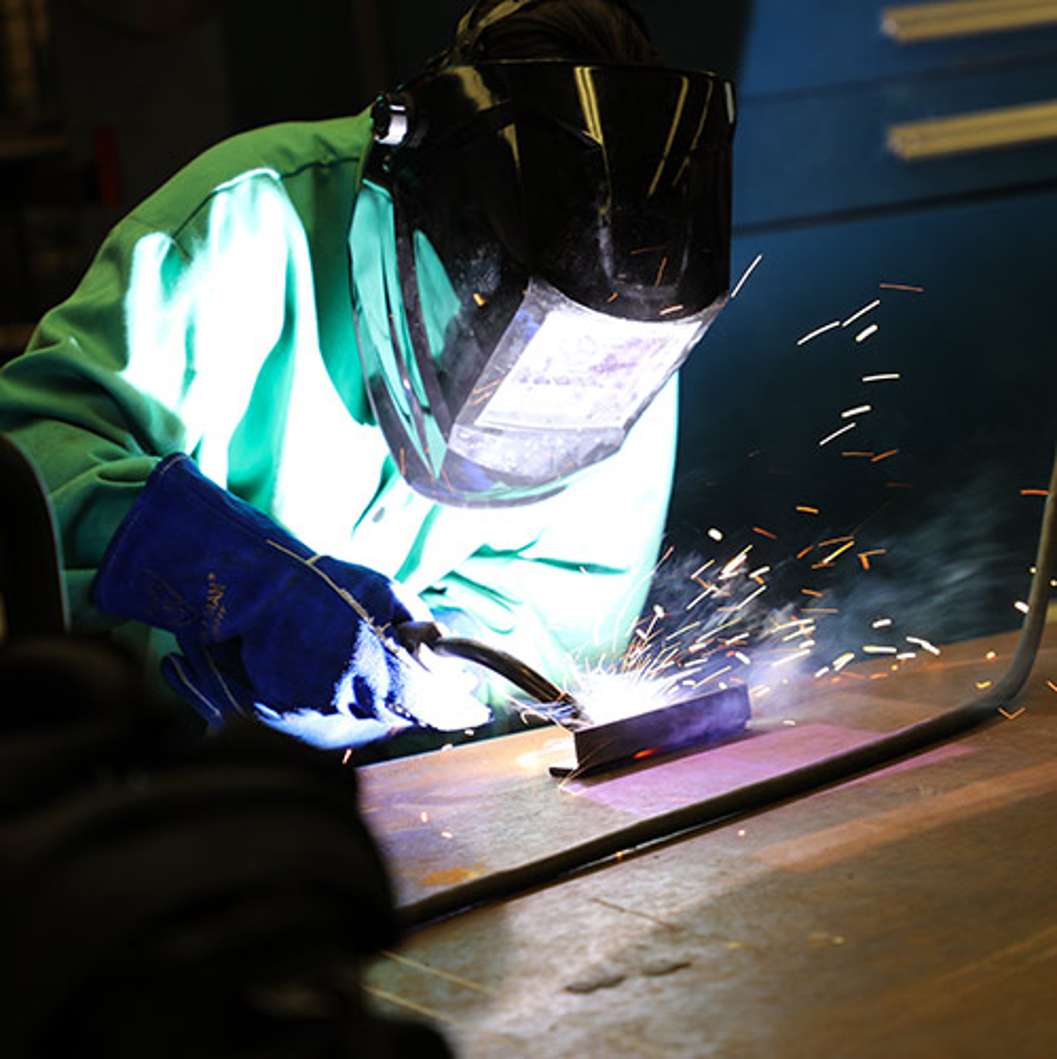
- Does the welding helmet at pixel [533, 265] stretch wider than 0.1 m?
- Yes
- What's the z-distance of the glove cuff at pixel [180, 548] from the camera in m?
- 1.3 m
